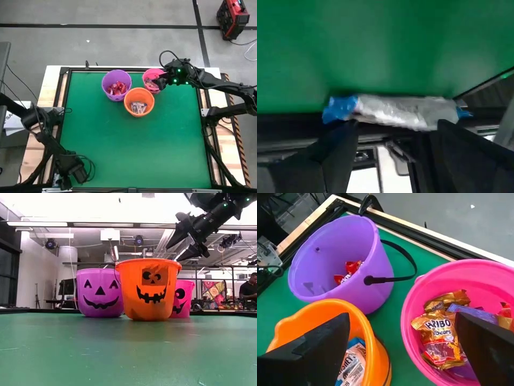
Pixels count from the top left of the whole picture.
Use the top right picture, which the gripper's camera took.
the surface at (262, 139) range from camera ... 102 millimetres
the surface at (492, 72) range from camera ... 94 millimetres
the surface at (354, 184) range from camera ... 2382 millimetres
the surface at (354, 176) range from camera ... 2432 millimetres
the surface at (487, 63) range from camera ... 85 millimetres
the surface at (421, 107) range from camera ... 110 millimetres
